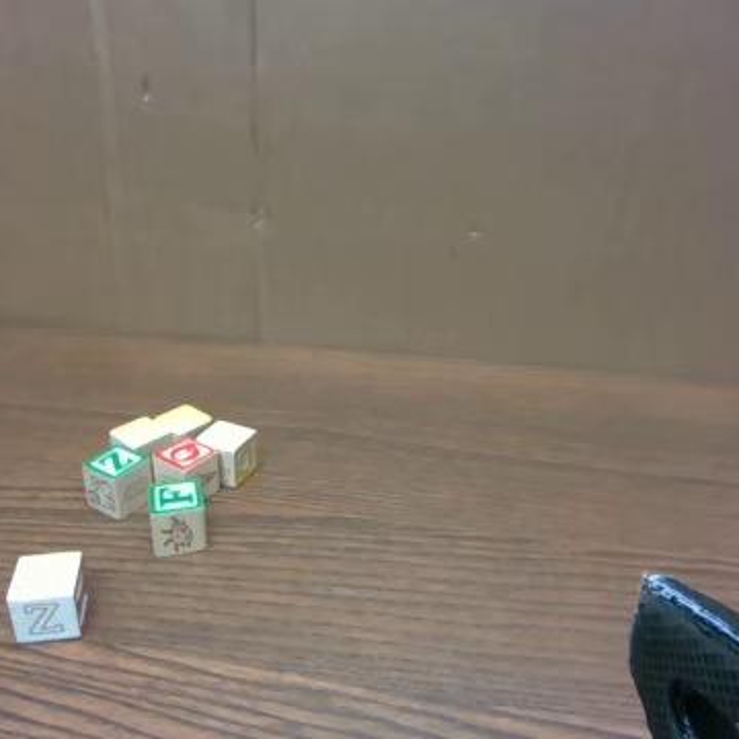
Distance from the claw tips to the whitish block at 48,598 is estimated at 25.9 centimetres.
